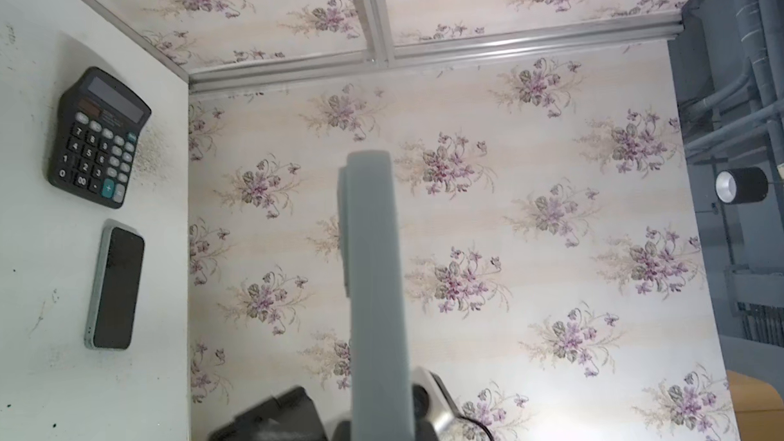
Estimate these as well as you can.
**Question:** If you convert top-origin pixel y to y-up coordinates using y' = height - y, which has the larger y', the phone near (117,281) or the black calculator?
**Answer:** The black calculator

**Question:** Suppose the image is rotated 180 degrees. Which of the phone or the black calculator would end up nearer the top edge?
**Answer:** The phone

